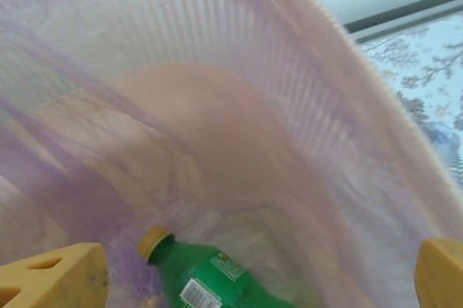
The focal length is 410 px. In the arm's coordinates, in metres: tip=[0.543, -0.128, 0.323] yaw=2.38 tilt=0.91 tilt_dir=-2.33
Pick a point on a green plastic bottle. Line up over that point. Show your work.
Green plastic bottle: pixel (236, 307)
Where the gripper would land: (264, 301)
Offset right in the image ≈ -0.022 m
Offset up in the image ≈ -0.004 m
Image right, in the arm's axes = (cos(yaw), sin(yaw)) = (cos(2.38), sin(2.38)) = (-0.724, 0.690)
Image up, in the arm's axes = (-sin(yaw), cos(yaw)) = (-0.690, -0.724)
Move = offset right × image right + offset up × image up = -0.022 × (-0.724, 0.690) + (-0.004) × (-0.690, -0.724) = (0.019, -0.012) m
Goal = tip + move = (0.543, -0.128) + (0.019, -0.012) = (0.562, -0.140) m
Length of the move = √(0.019² + (-0.012)²) = 0.022 m
Lined up to begin with (within 0.02 m)? 0.022 ≥ 0.02, so no
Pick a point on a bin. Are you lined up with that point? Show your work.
Bin: pixel (278, 45)
Where the gripper would land: (264, 301)
Offset right in the image ≈ 0.008 m
Offset up in the image ≈ 0.095 m
Image right, in the arm's axes = (cos(yaw), sin(yaw)) = (cos(2.38), sin(2.38)) = (-0.724, 0.690)
Image up, in the arm's axes = (-sin(yaw), cos(yaw)) = (-0.690, -0.724)
Move = offset right × image right + offset up × image up = 0.008 × (-0.724, 0.690) + 0.095 × (-0.690, -0.724) = (-0.071, -0.063) m
Goal = tip + move = (0.543, -0.128) + (-0.071, -0.063) = (0.472, -0.191) m
Length of the move = √((-0.071)² + (-0.063)²) = 0.095 m
Lined up (within 0.02 m)? 0.095 ≥ 0.02, so no
